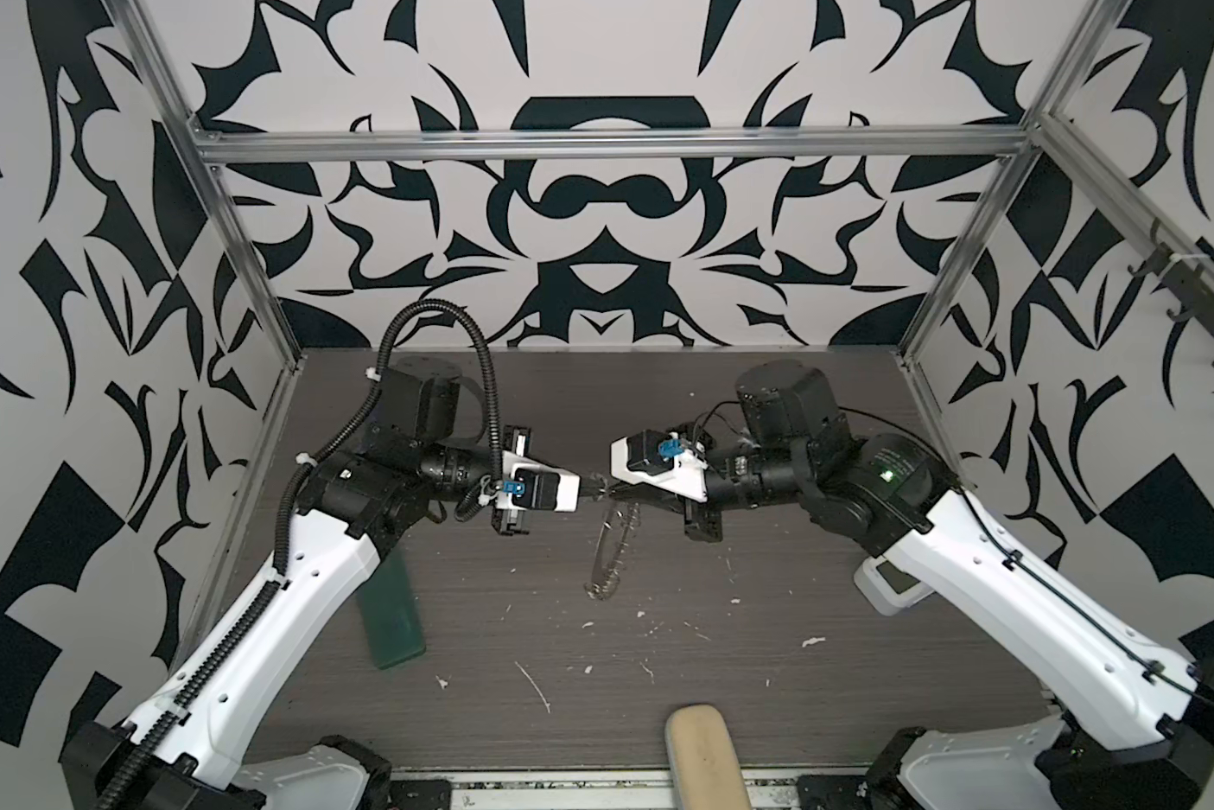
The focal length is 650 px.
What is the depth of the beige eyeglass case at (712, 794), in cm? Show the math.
True span ≈ 8.5 cm
Opposite edges: (675, 801), (748, 786)
Apparent span = √((748 - 675)² + (801 - 786)²) = 75 px
Depth = focal length × true span / apparent span = 650 × 8.5 / 75 = 73.7 cm
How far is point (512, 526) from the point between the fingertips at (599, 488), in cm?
10.1
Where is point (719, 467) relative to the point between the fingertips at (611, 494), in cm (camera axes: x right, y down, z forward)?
8.9, -3.4, -8.2
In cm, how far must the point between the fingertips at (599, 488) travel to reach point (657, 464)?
13.4
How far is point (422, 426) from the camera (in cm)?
55.3
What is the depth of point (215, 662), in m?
0.42
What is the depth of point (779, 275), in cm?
115.2
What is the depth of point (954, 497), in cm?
47.1
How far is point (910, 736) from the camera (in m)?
0.68
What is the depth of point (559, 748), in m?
0.81
